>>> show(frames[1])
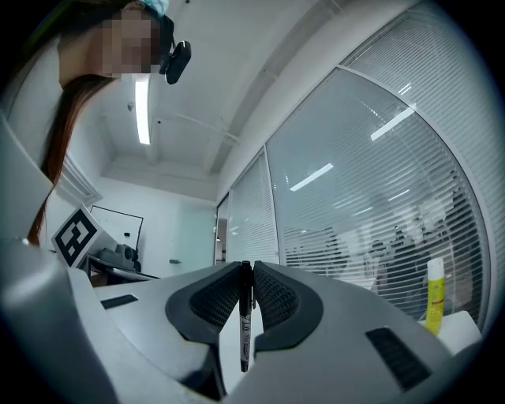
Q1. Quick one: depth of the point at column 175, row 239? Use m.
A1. 2.05

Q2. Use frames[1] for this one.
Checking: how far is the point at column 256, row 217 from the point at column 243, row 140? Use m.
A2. 1.55

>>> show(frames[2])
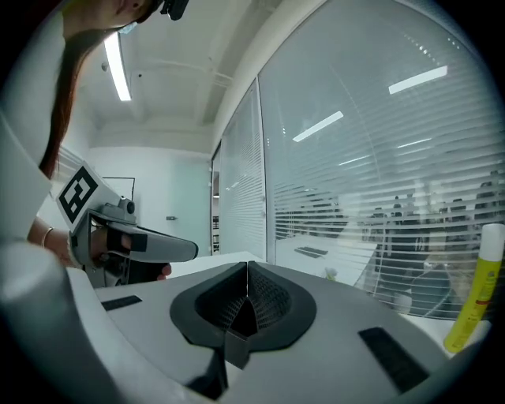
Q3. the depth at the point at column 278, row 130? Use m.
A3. 0.61

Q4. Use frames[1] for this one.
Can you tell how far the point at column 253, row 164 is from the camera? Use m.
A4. 1.52

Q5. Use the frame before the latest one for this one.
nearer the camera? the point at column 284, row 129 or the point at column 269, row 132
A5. point at column 284, row 129

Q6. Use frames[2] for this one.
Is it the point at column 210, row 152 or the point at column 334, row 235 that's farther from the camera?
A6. point at column 210, row 152

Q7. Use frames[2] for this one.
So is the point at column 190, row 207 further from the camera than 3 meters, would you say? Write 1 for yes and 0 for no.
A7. 0

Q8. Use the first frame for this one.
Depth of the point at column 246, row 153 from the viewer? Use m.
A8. 1.77

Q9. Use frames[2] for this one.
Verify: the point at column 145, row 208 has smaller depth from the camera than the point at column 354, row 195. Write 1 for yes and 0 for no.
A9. 0

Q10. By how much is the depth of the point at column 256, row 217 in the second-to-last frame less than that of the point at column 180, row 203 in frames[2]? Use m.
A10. 0.95

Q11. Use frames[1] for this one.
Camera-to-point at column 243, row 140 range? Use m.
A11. 2.02

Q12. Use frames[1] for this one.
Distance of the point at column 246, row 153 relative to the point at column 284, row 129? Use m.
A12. 0.82

